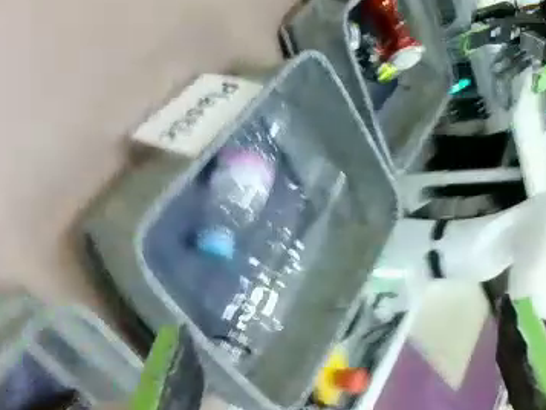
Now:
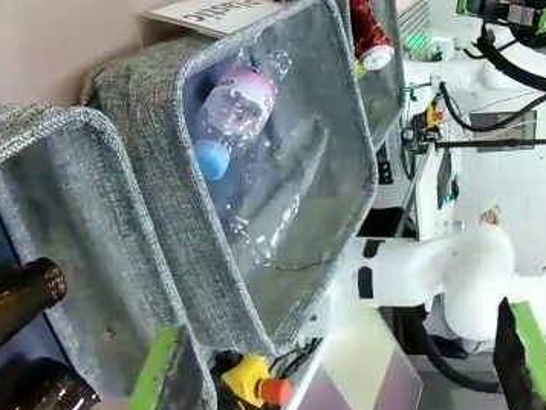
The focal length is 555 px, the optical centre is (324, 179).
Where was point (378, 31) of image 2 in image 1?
[402, 30]
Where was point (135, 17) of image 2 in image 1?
[117, 143]
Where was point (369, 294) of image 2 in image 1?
[440, 275]
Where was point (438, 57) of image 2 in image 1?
out of view
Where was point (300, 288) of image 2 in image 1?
[316, 341]
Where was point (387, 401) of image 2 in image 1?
[482, 357]
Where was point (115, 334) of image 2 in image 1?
out of view
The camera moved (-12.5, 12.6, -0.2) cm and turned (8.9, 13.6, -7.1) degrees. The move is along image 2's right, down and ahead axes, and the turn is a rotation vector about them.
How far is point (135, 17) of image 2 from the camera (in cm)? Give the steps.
Same point in image 1: (117, 143)
Lens distortion: too large to triangulate
Depth by eye: about 38.6 cm
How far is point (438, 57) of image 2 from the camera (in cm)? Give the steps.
Same point in image 1: out of view, so can't triangulate
Depth by eye: about 210.7 cm
